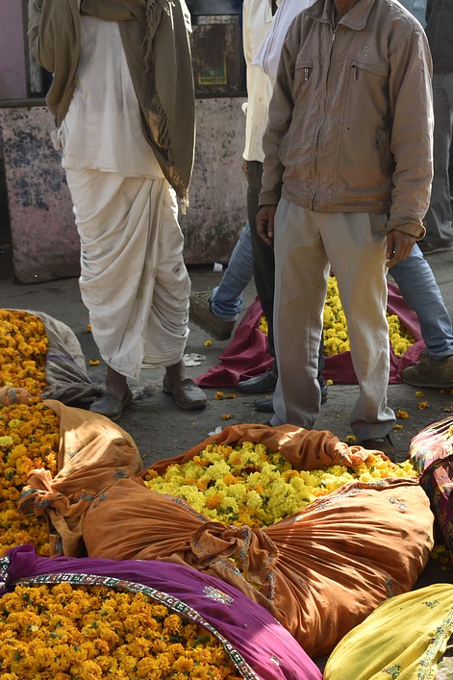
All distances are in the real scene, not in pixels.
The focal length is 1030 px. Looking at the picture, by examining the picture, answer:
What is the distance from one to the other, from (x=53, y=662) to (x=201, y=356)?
354 cm

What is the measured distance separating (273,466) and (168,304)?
140 cm

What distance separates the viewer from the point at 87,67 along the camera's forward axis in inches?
189

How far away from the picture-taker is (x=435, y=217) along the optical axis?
26.1 ft

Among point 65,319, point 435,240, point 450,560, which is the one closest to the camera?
point 450,560

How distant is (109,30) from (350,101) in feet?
4.18

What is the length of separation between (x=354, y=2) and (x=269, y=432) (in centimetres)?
176

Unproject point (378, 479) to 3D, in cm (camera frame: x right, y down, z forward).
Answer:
(59, 54, 395)

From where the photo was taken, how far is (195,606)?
2907mm

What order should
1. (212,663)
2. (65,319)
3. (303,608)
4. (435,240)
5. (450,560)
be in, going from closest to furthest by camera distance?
(212,663) < (303,608) < (450,560) < (65,319) < (435,240)

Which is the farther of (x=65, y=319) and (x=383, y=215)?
(x=65, y=319)

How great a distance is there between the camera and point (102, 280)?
196 inches

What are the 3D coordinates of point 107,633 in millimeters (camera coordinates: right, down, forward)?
(-323, 794, 2767)

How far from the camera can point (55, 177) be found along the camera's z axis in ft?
24.5

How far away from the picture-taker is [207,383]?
18.4 feet

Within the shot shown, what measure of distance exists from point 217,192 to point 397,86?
3778 millimetres

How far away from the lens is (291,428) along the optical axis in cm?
431

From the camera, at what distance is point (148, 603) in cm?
290

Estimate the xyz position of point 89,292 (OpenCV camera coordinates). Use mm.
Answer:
(-656, -224, 5028)

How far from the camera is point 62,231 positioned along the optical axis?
7.55m

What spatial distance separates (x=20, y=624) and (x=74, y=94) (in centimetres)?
277

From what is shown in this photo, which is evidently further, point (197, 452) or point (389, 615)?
point (197, 452)

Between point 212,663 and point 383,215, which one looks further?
point 383,215
